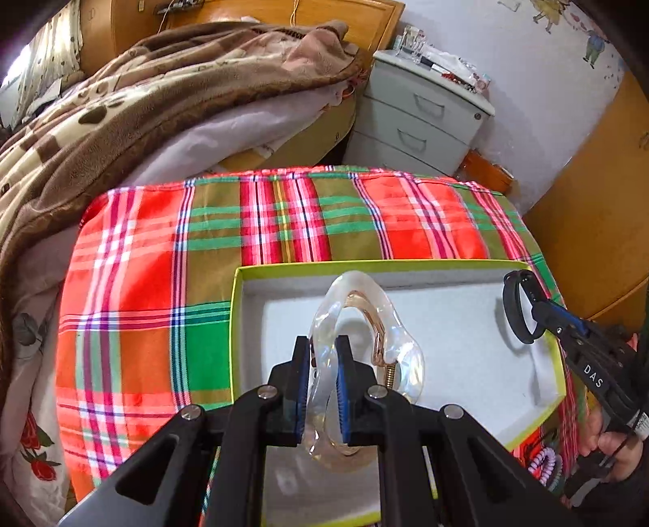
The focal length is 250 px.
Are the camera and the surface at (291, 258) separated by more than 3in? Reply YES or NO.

YES

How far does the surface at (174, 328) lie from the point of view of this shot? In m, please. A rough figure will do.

About 0.14m.

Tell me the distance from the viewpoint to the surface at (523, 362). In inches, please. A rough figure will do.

The camera is 7in from the surface at (523, 362).

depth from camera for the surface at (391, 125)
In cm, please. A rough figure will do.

That's 67cm.

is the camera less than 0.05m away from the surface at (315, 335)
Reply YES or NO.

NO

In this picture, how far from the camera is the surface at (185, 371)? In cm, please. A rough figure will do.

The camera is 13cm from the surface at (185, 371).

